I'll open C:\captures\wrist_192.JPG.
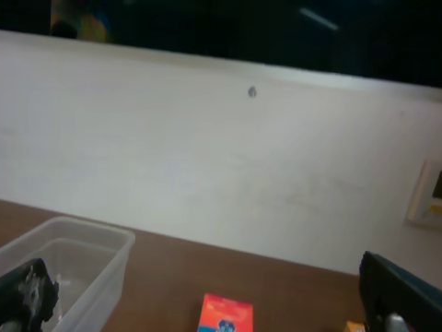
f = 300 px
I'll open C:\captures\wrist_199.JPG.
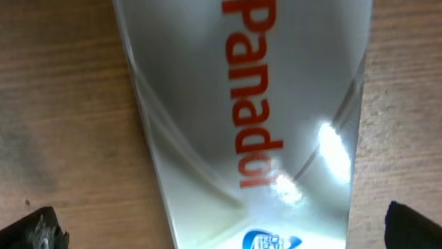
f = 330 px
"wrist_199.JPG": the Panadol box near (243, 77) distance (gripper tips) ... 4.8 centimetres
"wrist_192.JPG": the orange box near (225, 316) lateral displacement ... Right by 4.1 centimetres
